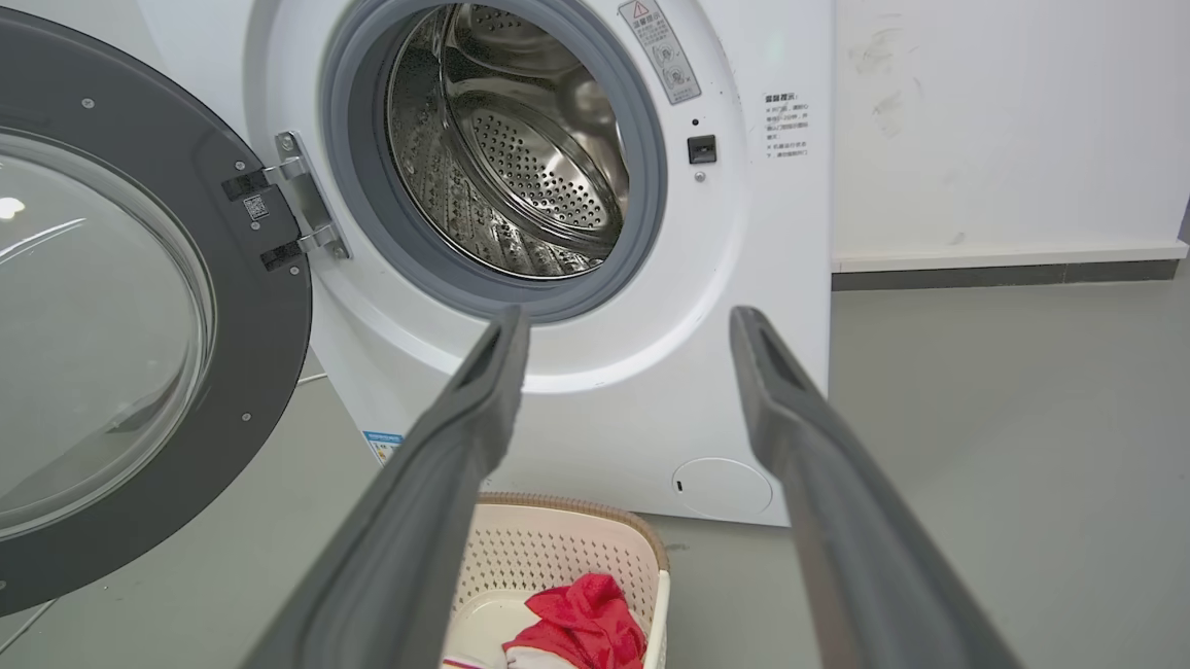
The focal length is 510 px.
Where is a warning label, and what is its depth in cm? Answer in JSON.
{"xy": [661, 47], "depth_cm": 38.3}
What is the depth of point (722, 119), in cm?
39.6
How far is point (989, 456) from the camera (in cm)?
66.5
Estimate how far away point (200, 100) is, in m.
0.484
